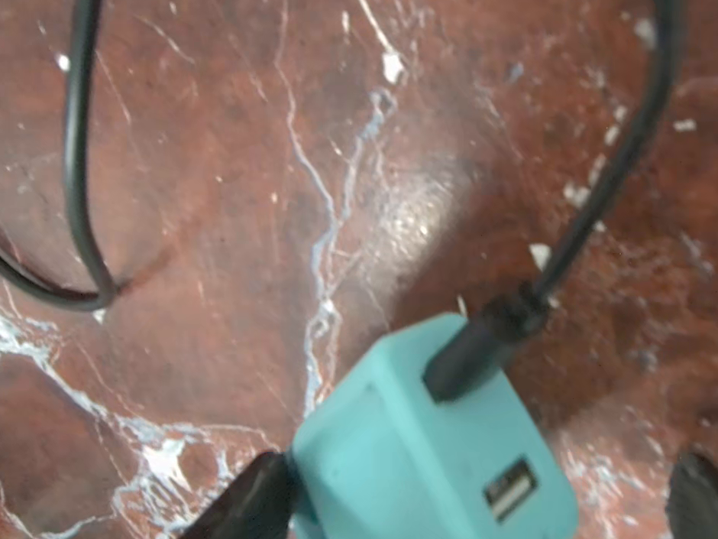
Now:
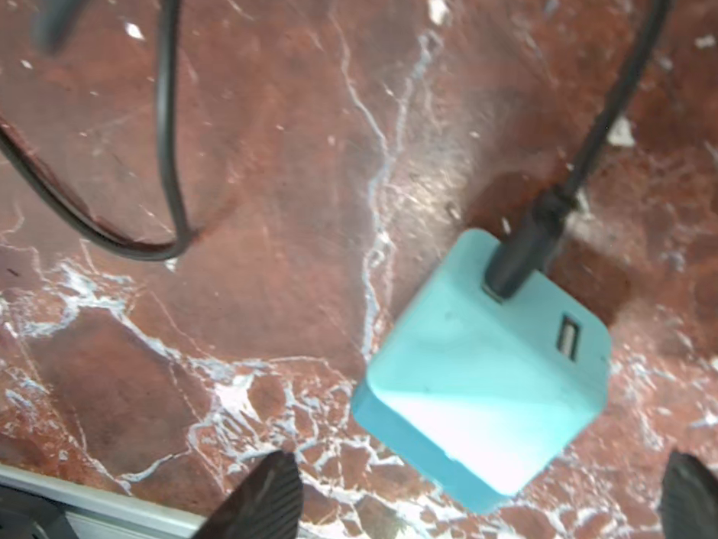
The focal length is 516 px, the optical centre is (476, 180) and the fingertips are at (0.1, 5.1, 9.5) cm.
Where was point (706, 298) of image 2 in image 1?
[679, 402]
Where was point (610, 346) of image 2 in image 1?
[570, 453]
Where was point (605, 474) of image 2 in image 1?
out of view
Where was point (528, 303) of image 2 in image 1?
[472, 410]
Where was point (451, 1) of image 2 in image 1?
[407, 59]
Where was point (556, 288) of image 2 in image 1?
[510, 390]
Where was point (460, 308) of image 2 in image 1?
[397, 412]
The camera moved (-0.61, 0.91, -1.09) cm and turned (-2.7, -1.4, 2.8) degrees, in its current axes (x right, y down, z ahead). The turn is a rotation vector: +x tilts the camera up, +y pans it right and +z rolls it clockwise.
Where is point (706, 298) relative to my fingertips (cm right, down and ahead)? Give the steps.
Match in image 1: (679, 402)
Lens distortion: small
Without the rotation = (679, 402) rotated by (2.7, 1.4, -2.8) degrees = (700, 366)
Disparity in y = 366 - 298 = 68 px
Pixels from centre = 366 - 180 = 186 px
Depth = (focal length * move down - pixels from centre * move ahead) / disparity = (516 * 0.91 - 186 * (-1.09)) / 68 = (469.56 - (-202.74)) / 68 = 672.3 / 68 = 9.9 cm
Right of the camera: about 4.4 cm
Down from the camera: about 2.1 cm
From the fingertips = (right, down, depth) - fingertips = (4.4, 2.1, 9.9) - (0.1, 5.1, 9.5) = (4.3, -3.0, 0.4) cm
Between the fingers? no
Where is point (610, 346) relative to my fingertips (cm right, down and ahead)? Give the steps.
Match in image 1: (570, 453)
Lens distortion: small
Without the rotation = (570, 453) rotated by (2.7, 1.4, -2.8) degrees = (593, 419)
Disparity in y = 419 - 346 = 73 px
Pixels from centre = 419 - 180 = 239 px
Depth = (focal length * move down - pixels from centre * move ahead) / disparity = (516 * 0.91 - 239 * (-1.09)) / 73 = (469.56 - (-260.51)) / 73 = 730.07 / 73 = 10.0 cm
Right of the camera: about 2.6 cm
Down from the camera: about 3.0 cm
From the fingertips = (right, down, depth) - fingertips = (2.6, 3.0, 10.0) - (0.1, 5.1, 9.5) = (2.5, -2.1, 0.5) cm
Between the fingers? maybe
